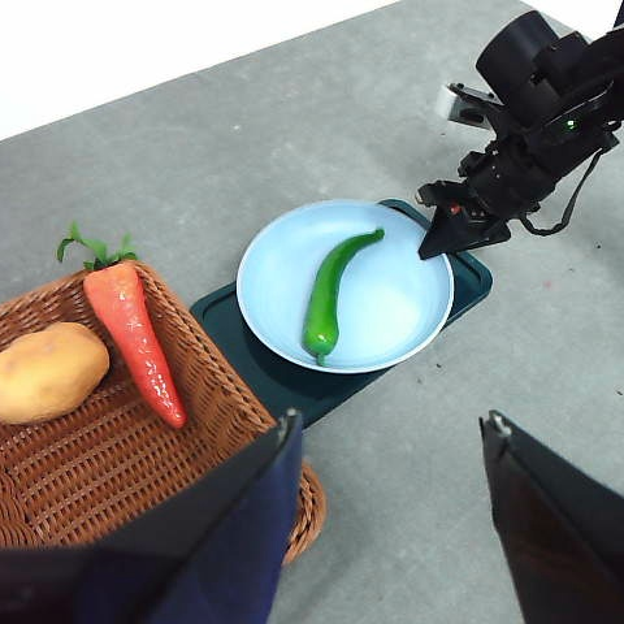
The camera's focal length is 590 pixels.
[request] To pick up the blue plate, how wide is it across, in inches?
[reply] Around 7.9 in, I'd say.
[request] Which of the blue plate and the tan potato is the camera farther from?
[reply] The blue plate is the more distant one.
